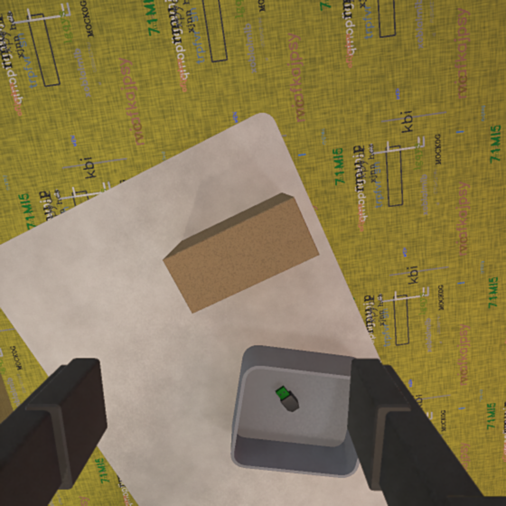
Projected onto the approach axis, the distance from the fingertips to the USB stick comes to 24.8 cm.
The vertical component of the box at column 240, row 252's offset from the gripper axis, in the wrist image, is 0.9 cm up.
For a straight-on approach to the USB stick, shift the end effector 4.7 cm to the right and 18.4 cm down.
